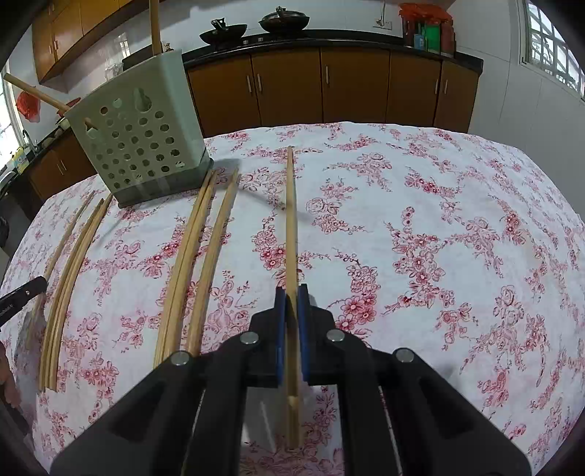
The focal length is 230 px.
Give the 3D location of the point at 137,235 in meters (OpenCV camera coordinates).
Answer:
(-0.150, -0.003, 0.183)

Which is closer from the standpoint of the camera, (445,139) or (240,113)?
(445,139)

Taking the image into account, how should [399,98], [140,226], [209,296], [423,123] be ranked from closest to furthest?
[209,296] < [140,226] < [399,98] < [423,123]

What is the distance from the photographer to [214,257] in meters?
0.16

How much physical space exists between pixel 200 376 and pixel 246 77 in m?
1.36

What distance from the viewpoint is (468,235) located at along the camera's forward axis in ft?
0.48

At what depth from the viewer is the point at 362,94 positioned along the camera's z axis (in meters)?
1.10

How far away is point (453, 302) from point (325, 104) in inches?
53.12

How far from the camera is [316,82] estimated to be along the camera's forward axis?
1052 mm

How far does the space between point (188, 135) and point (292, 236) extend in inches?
5.42

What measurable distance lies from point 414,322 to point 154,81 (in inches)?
10.10

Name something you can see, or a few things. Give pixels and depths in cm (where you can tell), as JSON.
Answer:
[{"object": "floral pink-and-white tablecloth", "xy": [439, 238], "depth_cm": 15.0}, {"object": "brown wooden cabinets", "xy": [321, 88], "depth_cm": 108.2}, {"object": "barred window", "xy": [551, 48]}]

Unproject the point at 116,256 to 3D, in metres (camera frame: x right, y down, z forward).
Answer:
(-0.168, 0.017, 0.167)

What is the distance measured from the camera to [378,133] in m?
0.28

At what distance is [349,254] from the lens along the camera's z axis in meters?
0.15

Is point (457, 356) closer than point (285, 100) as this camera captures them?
Yes

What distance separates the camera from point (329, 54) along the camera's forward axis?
0.92 metres

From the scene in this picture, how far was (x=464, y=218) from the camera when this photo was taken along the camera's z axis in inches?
6.38
